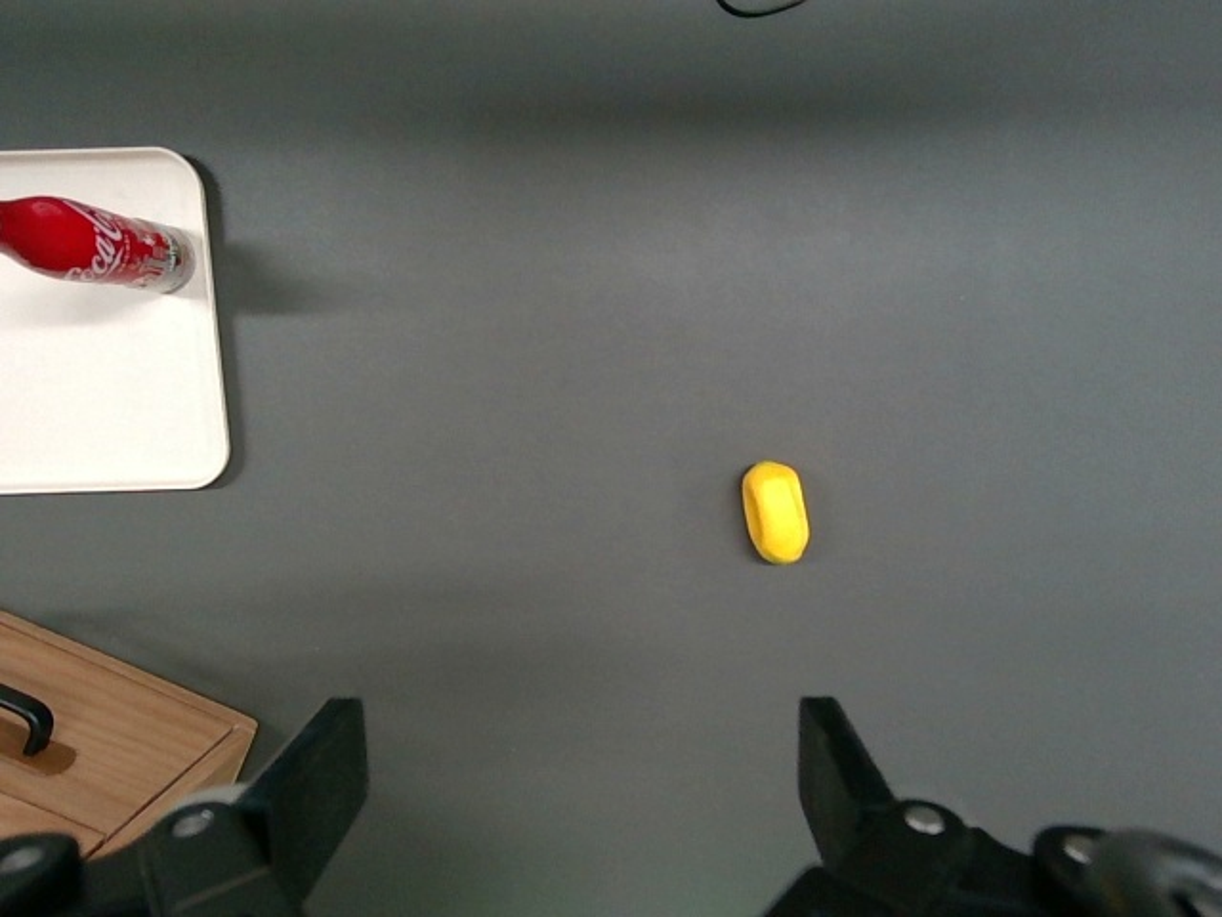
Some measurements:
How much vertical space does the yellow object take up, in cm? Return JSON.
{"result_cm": 4.7}
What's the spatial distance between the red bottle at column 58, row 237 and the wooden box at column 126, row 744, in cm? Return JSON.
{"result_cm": 36.1}
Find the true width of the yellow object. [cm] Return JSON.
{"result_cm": 4.5}
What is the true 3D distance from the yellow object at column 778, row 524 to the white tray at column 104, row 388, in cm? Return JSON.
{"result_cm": 55.1}
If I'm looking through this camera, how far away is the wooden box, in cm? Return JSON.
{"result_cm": 54.1}
